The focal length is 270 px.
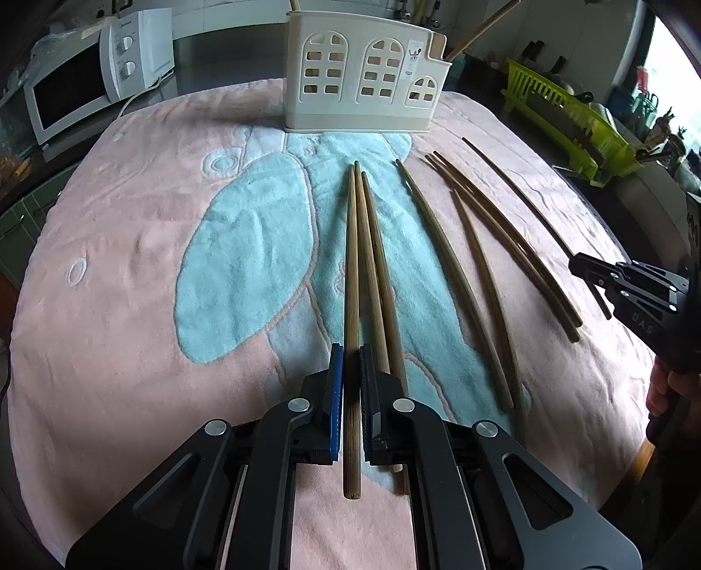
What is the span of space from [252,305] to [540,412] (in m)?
0.201

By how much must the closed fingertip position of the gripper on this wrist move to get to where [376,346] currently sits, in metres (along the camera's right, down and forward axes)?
(0.013, -0.001, 0.011)

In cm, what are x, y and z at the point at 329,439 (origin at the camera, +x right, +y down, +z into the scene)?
(-0.6, 4.2, 6.5)

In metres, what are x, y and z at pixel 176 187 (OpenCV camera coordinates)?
(-0.156, -0.084, 0.191)

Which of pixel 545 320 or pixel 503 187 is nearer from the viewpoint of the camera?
pixel 545 320

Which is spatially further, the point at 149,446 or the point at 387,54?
the point at 387,54

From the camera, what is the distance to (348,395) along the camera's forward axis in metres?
0.113

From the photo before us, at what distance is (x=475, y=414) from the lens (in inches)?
5.22

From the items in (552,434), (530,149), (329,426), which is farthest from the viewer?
(530,149)

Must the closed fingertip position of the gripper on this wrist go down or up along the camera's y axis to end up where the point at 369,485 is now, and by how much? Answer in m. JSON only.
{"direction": "down", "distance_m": 0.065}

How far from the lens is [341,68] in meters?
0.210

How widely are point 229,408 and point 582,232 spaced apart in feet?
1.411

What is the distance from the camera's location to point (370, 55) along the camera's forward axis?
7.96 inches

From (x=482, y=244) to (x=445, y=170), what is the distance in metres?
0.097

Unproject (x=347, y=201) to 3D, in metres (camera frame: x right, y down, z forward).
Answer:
(-0.004, -0.064, 0.203)

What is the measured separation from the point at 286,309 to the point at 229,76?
26.59 inches

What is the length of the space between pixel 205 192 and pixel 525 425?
0.960ft

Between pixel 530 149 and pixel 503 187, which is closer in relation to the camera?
pixel 503 187

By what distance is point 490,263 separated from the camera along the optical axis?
0.198 metres

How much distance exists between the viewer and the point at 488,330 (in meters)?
0.164

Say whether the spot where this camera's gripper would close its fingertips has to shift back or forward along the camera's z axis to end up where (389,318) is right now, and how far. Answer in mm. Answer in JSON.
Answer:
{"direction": "forward", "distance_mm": 25}

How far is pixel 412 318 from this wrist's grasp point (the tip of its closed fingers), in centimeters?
4.9

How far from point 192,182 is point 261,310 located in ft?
0.484

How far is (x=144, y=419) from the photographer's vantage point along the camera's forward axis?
3.88 inches

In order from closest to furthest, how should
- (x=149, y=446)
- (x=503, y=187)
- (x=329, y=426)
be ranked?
1. (x=329, y=426)
2. (x=149, y=446)
3. (x=503, y=187)

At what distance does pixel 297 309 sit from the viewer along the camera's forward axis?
0.501 feet

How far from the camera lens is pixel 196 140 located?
23.7cm
